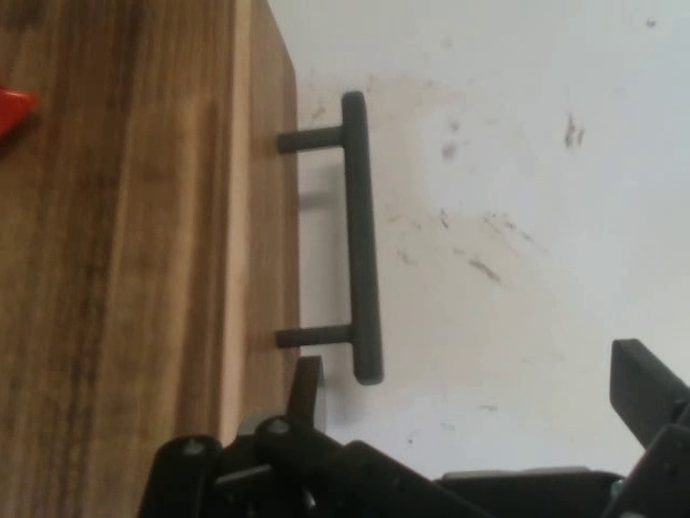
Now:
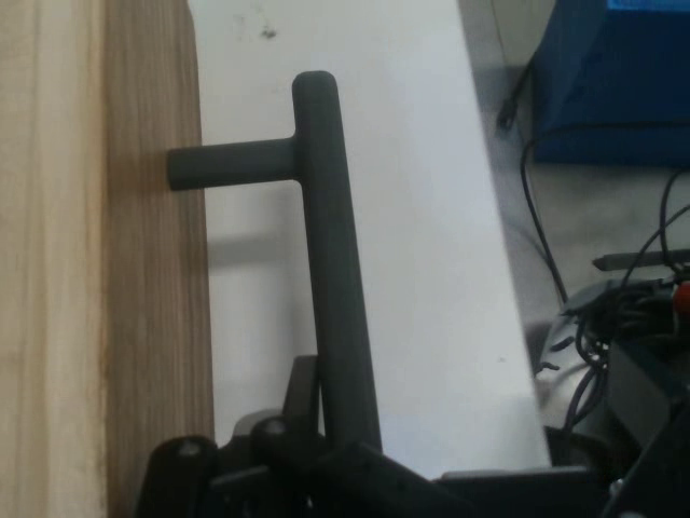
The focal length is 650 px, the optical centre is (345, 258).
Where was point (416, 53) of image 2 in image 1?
out of view
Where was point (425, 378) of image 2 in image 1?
out of view
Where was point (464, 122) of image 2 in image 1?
out of view
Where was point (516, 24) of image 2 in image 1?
out of view
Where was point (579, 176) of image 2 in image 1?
out of view
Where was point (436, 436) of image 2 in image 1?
out of view
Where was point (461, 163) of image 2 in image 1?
out of view
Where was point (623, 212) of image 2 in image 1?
out of view
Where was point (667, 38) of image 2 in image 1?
out of view
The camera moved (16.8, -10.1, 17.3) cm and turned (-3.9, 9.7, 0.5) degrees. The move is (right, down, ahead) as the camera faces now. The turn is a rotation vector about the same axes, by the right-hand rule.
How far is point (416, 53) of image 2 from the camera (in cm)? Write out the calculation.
In image 1: out of view, so can't triangulate
Depth ≈ 30.0 cm
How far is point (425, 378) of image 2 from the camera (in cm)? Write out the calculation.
In image 1: out of view, so can't triangulate
Depth ≈ 25.1 cm
